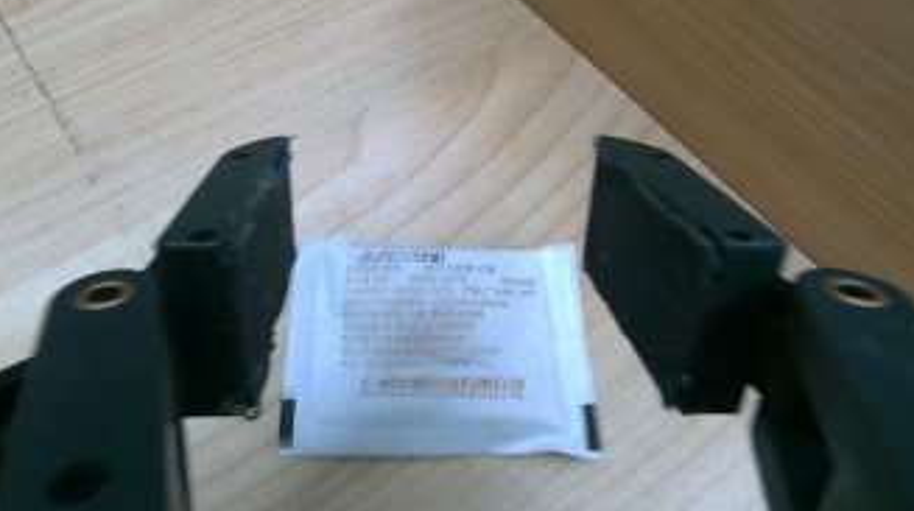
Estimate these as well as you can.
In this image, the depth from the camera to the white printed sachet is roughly thirteen centimetres.
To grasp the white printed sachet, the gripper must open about four centimetres.
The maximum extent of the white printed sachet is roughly seven centimetres.
